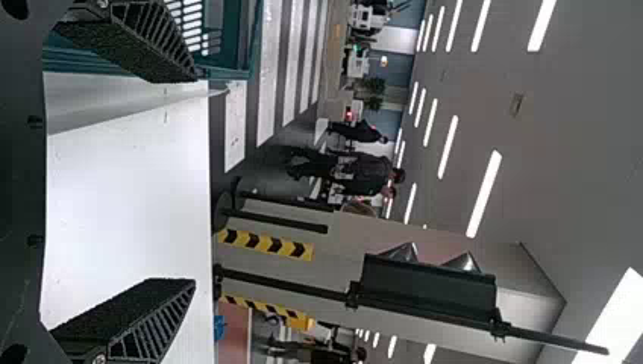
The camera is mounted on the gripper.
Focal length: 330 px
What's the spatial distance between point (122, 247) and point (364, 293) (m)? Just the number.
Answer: 1.530
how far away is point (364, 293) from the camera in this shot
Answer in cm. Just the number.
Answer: 180.4
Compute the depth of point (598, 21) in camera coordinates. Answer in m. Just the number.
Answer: 2.597
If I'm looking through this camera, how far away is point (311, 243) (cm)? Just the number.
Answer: 274.5
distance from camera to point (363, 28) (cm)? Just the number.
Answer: 861.6
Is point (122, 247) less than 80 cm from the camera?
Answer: Yes
